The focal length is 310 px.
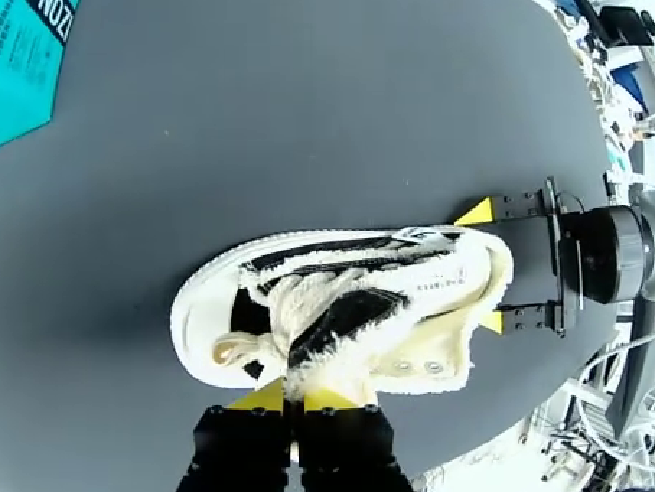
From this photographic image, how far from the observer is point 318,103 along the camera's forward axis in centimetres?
23.2

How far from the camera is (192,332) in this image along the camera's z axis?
183 mm

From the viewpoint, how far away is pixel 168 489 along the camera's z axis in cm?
19.2

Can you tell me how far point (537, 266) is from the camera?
0.990 feet

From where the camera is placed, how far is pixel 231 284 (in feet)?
0.631

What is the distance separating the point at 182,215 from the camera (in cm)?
20.4

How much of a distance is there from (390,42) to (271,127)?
0.158 meters

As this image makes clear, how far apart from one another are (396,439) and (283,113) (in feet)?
1.030

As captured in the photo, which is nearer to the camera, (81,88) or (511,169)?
(81,88)

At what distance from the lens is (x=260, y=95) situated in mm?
220

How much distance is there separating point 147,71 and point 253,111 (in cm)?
10.4

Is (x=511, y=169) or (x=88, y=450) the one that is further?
(x=511, y=169)

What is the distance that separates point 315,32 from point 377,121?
105mm

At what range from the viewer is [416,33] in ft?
0.857

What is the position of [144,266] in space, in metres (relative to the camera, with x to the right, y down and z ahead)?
(-0.134, 0.013, 0.196)

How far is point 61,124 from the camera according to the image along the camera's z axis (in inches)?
6.81

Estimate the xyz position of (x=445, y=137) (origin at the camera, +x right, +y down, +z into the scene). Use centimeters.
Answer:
(11.3, -10.4, 26.4)

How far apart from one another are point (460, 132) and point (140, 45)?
0.312 meters

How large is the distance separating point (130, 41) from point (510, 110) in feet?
1.340

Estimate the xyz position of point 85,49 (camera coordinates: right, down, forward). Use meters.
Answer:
(-0.220, -0.198, 0.175)
